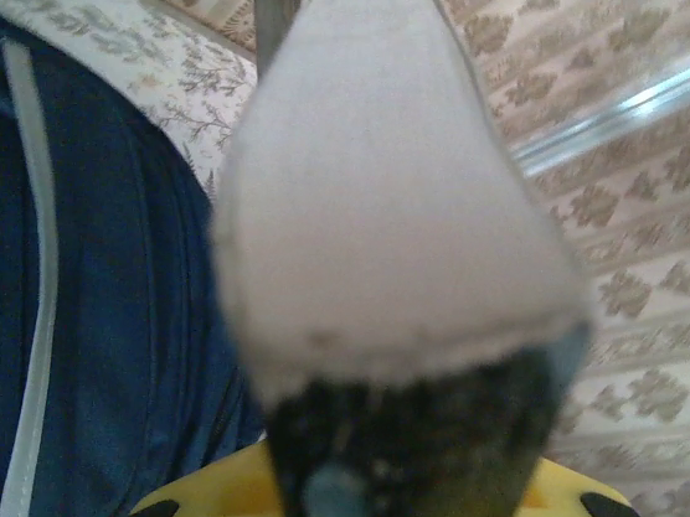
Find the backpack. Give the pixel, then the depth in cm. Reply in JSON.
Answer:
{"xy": [104, 315], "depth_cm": 21.6}

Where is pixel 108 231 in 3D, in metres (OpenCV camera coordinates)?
(-0.110, -0.013, 0.231)

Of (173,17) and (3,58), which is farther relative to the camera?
(173,17)

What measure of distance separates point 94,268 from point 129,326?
30 millimetres

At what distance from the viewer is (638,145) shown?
684 mm

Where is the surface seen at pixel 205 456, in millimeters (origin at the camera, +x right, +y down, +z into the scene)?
(-71, 101, 247)

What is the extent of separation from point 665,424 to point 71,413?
0.69 m

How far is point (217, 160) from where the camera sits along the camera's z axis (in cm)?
40.1

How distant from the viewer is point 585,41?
0.57m

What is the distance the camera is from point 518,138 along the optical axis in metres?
0.76

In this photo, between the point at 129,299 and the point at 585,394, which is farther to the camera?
the point at 585,394

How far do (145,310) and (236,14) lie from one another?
347mm

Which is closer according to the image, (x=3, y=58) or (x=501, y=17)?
(x=3, y=58)

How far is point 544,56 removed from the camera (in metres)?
0.58

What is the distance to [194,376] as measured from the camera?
0.818 ft

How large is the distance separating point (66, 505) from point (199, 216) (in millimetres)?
156

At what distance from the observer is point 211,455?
0.25 m

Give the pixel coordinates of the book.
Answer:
(390, 216)

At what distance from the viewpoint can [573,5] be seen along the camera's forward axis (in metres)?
0.51
